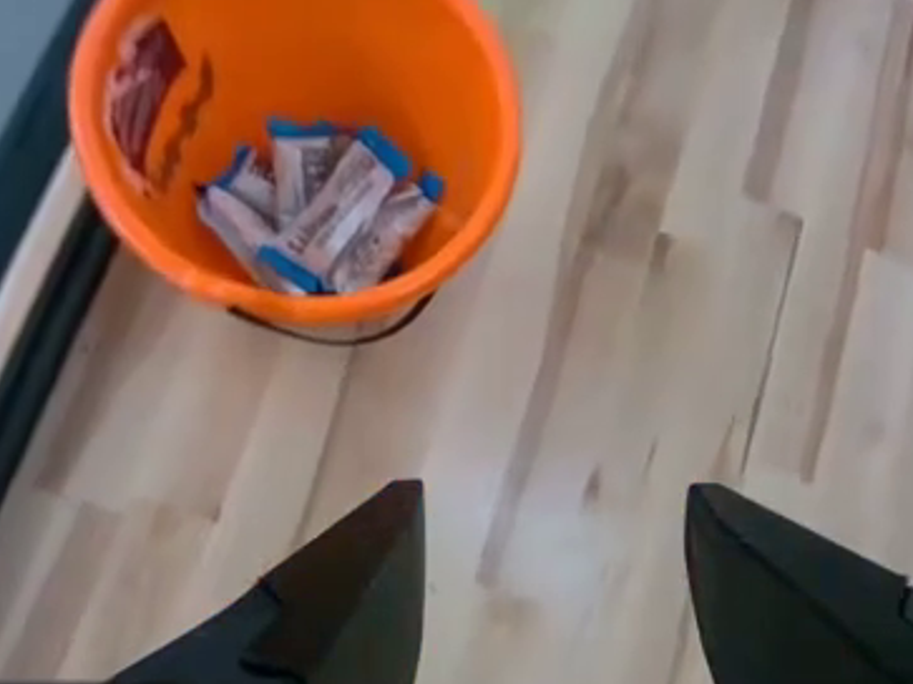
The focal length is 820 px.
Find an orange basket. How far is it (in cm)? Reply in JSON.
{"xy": [285, 16], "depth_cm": 36.1}
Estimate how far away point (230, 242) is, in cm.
39.0
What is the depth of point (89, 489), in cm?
39.4
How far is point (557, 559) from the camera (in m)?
0.435
